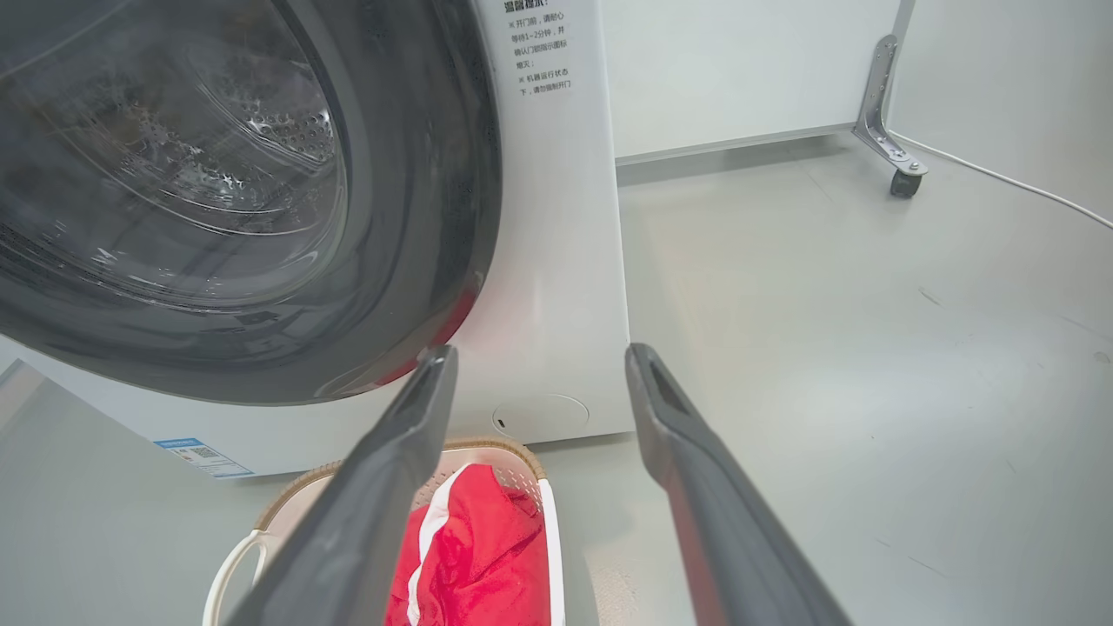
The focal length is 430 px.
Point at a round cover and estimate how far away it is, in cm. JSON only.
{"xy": [540, 416], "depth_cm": 52.0}
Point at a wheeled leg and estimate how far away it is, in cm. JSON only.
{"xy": [905, 167], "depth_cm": 77.3}
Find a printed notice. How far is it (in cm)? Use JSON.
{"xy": [540, 43], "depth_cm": 24.7}
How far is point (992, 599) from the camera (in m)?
0.372
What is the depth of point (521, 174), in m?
0.301
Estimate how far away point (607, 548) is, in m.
0.485
